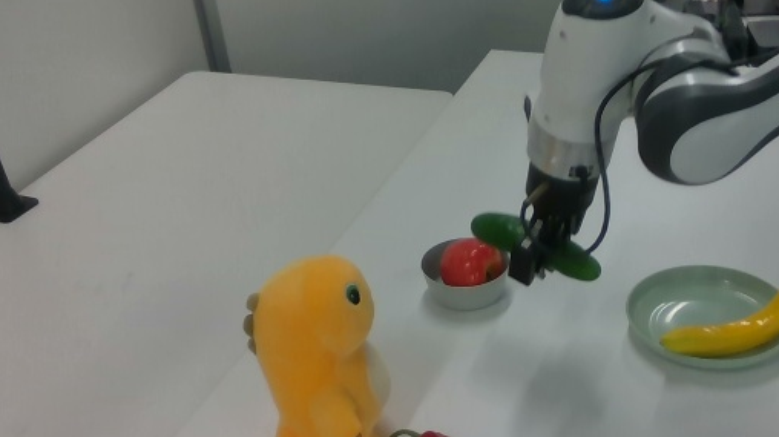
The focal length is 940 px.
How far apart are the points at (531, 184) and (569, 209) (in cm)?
4.8
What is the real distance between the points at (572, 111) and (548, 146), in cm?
5.0
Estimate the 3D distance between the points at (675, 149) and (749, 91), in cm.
7.6
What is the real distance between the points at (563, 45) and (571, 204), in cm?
18.4
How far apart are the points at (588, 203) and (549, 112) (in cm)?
12.5
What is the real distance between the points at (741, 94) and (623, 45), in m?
0.114
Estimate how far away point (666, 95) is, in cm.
81.8
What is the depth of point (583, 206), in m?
0.980
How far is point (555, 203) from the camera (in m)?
0.971
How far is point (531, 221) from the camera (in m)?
0.999
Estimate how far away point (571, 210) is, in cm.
97.8
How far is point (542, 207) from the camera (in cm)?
98.2
